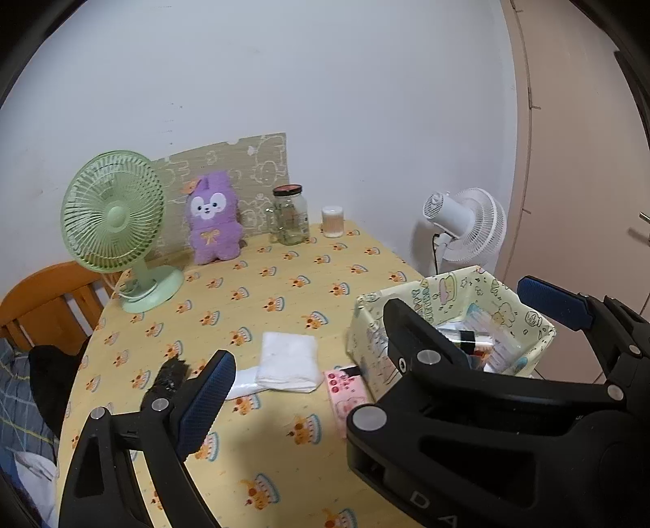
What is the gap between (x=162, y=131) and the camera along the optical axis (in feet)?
1.44

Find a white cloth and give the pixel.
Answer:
[289,362]

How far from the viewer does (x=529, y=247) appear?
0.89 m

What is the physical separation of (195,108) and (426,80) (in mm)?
715

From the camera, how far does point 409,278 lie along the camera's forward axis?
1.522 feet

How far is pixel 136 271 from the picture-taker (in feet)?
1.41

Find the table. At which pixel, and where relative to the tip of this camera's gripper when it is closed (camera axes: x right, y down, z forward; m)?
(260, 284), offset (-0.130, -0.033, 0.344)

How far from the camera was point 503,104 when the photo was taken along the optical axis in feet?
2.28

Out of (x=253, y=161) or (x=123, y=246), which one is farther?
(x=253, y=161)

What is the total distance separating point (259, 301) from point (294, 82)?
560mm

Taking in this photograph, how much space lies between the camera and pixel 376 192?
74.7 centimetres

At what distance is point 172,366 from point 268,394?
13.4cm

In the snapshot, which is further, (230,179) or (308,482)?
(230,179)

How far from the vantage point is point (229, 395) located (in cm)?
26.0

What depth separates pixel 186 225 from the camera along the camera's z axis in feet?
1.94

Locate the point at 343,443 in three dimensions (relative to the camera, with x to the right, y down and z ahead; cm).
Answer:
(1.7, 16.4, 22.0)

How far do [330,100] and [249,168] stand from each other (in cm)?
29.3

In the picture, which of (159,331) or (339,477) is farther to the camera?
(159,331)

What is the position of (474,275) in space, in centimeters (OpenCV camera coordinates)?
(20.4, -1.1, 30.5)
